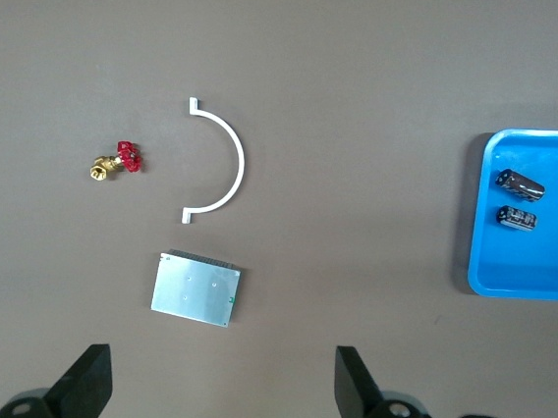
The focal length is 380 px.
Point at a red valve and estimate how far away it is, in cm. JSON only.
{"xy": [127, 150], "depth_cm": 58.4}
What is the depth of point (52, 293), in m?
0.66
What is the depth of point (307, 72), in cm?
59.2
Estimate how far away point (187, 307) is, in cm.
61.8
